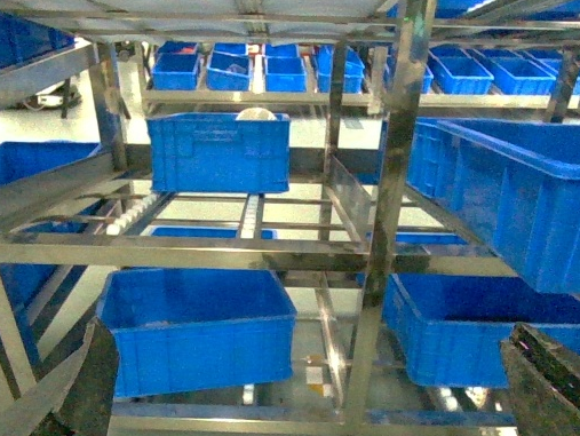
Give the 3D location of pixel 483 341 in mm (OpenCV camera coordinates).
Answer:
(430, 276, 1021)

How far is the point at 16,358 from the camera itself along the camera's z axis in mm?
823

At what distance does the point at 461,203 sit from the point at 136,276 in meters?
0.795

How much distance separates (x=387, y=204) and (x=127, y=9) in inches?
21.18

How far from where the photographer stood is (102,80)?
128.0 cm

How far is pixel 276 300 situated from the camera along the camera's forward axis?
116.5 cm

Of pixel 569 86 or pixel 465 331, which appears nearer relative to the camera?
pixel 465 331

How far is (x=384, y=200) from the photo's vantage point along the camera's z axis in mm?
694

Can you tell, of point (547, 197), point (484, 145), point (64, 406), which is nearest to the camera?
point (64, 406)

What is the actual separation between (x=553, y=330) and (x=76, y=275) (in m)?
1.170

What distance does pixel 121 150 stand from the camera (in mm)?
1367

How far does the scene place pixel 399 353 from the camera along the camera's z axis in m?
1.281

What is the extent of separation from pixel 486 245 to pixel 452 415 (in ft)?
1.388

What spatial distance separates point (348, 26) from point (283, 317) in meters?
0.602

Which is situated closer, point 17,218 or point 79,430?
point 79,430

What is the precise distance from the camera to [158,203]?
3.374 feet

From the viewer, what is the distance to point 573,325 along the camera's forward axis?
1015mm

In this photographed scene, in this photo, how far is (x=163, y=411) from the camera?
93.1 cm

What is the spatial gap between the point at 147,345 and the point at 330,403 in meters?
0.630

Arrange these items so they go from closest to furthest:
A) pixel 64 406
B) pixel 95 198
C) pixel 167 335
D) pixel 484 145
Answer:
1. pixel 64 406
2. pixel 484 145
3. pixel 167 335
4. pixel 95 198

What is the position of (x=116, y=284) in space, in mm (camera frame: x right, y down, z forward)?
(-439, 168, 1138)

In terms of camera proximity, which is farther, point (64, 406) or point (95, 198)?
point (95, 198)

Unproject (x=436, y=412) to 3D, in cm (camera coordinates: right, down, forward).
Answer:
(31.4, 41.9, 97.2)
